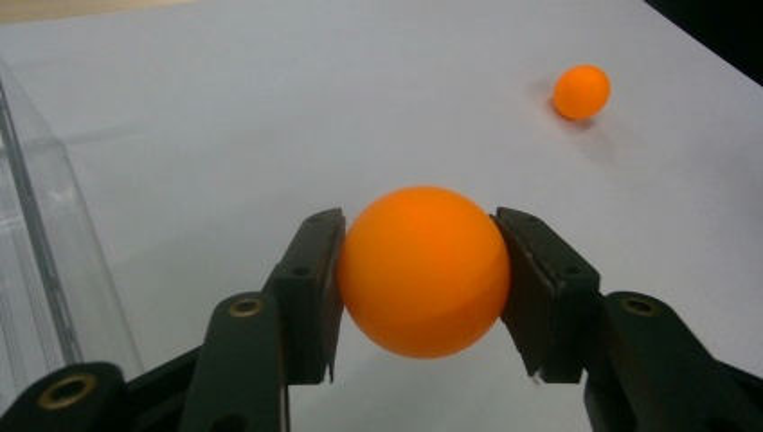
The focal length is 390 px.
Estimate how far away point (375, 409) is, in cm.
17.3
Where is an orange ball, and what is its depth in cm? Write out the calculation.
Location: (582, 90)
Edges: (581, 65), (581, 117)
Size in pixels = 117 - 65 = 52 px
Real size: about 3.8 cm
Depth = focal length * real size / size in pixels = 390 * 3.8 / 52 = 28.5 cm
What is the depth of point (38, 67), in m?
0.23
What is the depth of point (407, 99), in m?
0.28
